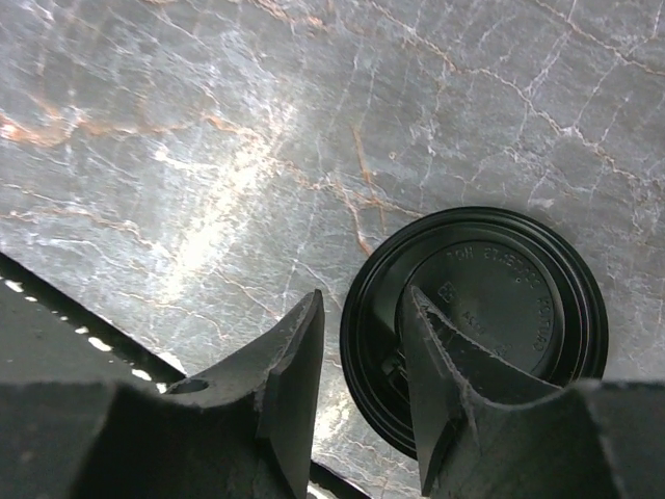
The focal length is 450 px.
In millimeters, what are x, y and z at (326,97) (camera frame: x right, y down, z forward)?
(-2, -56, 167)

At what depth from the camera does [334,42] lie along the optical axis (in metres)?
0.164

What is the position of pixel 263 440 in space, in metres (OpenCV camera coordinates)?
(-0.009, 0.026, 0.061)

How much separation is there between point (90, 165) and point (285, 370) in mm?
140

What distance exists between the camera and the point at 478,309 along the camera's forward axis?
0.539ft

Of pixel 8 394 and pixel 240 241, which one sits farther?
pixel 240 241

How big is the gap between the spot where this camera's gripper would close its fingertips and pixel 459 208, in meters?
0.051

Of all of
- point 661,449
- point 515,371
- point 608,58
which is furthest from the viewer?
point 608,58

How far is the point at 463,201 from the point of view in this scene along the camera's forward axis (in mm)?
164

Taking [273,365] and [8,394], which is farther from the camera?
[273,365]

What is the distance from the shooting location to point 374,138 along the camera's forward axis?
0.544 ft

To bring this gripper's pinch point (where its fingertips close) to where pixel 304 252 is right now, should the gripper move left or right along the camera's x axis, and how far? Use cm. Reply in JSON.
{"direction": "left", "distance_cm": 2.1}

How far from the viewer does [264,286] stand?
17.7 cm

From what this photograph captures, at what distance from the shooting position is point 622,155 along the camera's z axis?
0.155 meters

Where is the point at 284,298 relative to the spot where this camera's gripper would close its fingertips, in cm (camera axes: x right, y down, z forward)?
(-2.9, 0.2, 2.8)

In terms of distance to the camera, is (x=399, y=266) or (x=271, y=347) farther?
(x=399, y=266)

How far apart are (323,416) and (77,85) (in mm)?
159

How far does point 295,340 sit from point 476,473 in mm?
52

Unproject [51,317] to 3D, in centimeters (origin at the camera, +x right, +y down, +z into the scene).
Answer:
(-11.3, 2.8, 19.0)

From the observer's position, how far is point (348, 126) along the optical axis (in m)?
0.167

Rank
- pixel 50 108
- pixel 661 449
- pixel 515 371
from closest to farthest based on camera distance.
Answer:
pixel 661 449 < pixel 515 371 < pixel 50 108

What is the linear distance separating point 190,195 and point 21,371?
0.339ft

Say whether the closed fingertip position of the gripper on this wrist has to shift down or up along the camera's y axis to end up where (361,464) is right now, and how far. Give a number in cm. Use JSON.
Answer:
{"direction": "down", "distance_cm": 6.9}

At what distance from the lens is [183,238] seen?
0.179 m

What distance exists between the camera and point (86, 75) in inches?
6.98

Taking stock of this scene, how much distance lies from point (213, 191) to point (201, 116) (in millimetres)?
28

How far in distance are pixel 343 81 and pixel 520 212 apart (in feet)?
0.266
